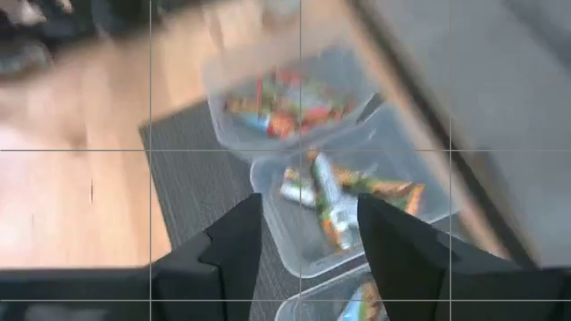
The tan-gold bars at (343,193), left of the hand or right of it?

right

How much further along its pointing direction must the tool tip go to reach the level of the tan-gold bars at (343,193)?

21.8 cm

